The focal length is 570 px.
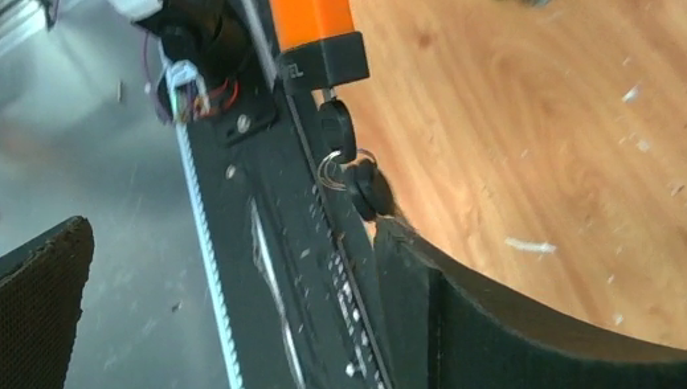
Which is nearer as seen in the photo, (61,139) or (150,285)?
(150,285)

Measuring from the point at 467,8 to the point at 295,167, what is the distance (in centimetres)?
21.4

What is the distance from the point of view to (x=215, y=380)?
0.502 metres

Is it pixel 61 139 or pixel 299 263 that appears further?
pixel 61 139

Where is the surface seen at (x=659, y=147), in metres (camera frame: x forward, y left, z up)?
(0.439, -0.222, 0.035)

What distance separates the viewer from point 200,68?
1.845ft

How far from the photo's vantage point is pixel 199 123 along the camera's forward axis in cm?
60.1

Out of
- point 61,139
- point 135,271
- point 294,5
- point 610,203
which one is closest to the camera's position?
point 294,5

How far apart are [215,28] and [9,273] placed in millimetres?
460

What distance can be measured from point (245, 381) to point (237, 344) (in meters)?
0.032

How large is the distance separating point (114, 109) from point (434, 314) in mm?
640

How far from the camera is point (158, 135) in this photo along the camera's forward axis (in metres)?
0.618

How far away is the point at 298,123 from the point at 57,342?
17.95 inches

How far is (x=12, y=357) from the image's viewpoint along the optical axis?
0.093 m

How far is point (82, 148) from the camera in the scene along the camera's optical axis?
659 millimetres

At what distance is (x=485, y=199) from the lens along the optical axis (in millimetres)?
472

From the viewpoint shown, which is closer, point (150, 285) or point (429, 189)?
point (429, 189)

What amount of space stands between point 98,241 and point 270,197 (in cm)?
21.4

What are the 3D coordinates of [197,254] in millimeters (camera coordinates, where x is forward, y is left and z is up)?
(549, 143, -59)

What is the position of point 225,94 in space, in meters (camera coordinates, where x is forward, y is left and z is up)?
(0.591, 0.126, 0.106)

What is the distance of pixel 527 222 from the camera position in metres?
0.455

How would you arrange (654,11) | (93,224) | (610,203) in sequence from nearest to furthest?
(610,203)
(654,11)
(93,224)

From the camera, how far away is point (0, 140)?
725 mm
